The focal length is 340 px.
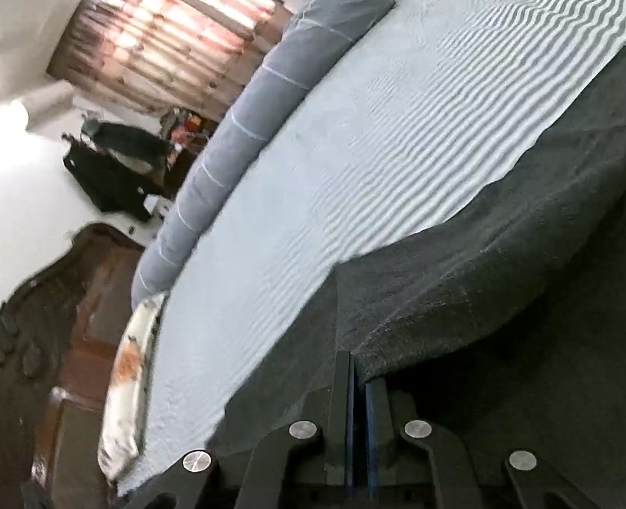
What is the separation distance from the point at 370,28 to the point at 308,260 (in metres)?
0.838

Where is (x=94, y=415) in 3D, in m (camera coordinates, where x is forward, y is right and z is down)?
(1.088, -0.925, 0.629)

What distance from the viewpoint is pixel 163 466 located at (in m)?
0.574

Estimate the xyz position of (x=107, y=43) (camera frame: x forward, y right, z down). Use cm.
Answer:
(261.5, -223.8, -221.4)

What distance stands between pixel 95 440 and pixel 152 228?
5.502 ft

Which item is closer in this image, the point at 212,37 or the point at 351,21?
the point at 351,21

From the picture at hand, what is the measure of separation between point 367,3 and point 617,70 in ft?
2.931

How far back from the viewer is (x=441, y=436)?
6.8 centimetres

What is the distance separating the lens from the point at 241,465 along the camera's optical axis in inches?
2.80

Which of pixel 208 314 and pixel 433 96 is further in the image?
pixel 208 314

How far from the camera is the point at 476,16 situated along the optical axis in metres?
0.413

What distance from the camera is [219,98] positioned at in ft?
10.627

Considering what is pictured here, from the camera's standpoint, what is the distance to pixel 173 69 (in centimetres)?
296.7

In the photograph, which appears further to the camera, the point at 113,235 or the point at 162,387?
the point at 113,235

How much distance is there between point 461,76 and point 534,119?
0.545 ft

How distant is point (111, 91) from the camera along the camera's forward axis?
2.948 m

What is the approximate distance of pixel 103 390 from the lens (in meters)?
1.194

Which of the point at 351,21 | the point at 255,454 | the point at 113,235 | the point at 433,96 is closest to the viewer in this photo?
the point at 255,454

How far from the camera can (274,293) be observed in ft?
1.586

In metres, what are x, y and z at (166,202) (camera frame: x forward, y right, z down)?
(2.352, -1.084, -0.390)

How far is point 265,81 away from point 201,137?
2.232 meters

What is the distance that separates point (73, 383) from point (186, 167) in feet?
6.584

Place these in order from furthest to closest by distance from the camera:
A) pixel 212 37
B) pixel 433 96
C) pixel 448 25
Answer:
1. pixel 212 37
2. pixel 448 25
3. pixel 433 96
